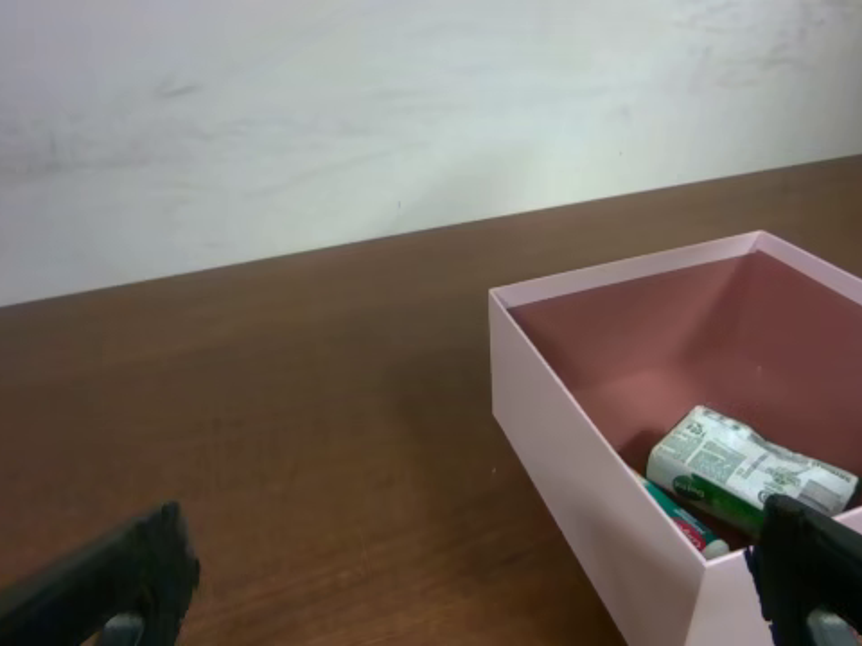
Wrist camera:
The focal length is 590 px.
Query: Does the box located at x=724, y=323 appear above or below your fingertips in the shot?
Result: Above
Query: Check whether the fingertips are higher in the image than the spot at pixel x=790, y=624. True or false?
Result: True
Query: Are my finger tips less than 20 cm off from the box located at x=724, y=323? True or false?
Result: False
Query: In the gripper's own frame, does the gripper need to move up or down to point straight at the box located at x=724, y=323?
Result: Down
